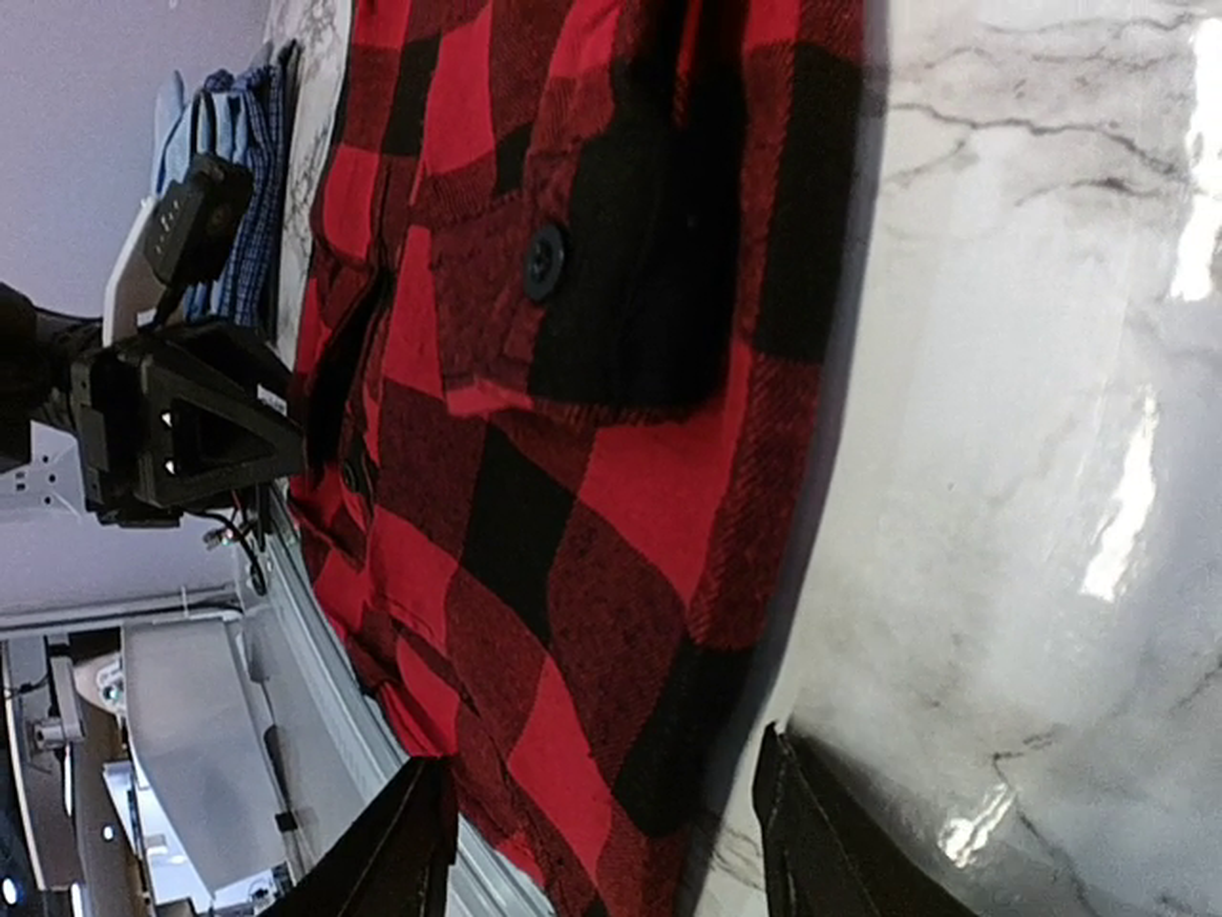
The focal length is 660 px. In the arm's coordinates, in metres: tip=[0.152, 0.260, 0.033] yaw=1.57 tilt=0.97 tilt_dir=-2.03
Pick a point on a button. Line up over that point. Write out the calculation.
Button: pixel (545, 256)
Going straight down, the gripper lands at: (657, 763)
Error right in the picture ≈ -0.011 m
Error up in the picture ≈ 0.080 m
Picture right, in the arm's axes = (cos(yaw), sin(yaw)) = (cos(1.57), sin(1.57)) = (0.001, 1.000)
Picture up, in the arm's axes = (-sin(yaw), cos(yaw)) = (-1.000, 0.001)
Move = error right × picture right + error up × picture up = -0.011 × (0.001, 1.000) + 0.080 × (-1.000, 0.001) = (-0.080, -0.011) m
New position = tip + move = (0.152, 0.260) + (-0.080, -0.011) = (0.072, 0.249) m
Length of the move = √((-0.080)² + (-0.011)²) = 0.081 m
Lined up before moving (within 0.02 m)? 0.081 ≥ 0.02, so no
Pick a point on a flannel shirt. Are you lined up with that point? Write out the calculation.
Flannel shirt: pixel (583, 199)
Going straight down, the gripper lands at: (657, 763)
Error right in the picture ≈ -0.001 m
Error up in the picture ≈ 0.087 m
Picture right, in the arm's axes = (cos(yaw), sin(yaw)) = (cos(1.57), sin(1.57)) = (0.001, 1.000)
Picture up, in the arm's axes = (-sin(yaw), cos(yaw)) = (-1.000, 0.001)
Move = error right × picture right + error up × picture up = -0.001 × (0.001, 1.000) + 0.087 × (-1.000, 0.001) = (-0.087, -0.001) m
New position = tip + move = (0.152, 0.260) + (-0.087, -0.001) = (0.065, 0.259) m
Length of the move = √((-0.087)² + (-0.001)²) = 0.087 m
Lined up (within 0.02 m)? 0.087 ≥ 0.02, so no
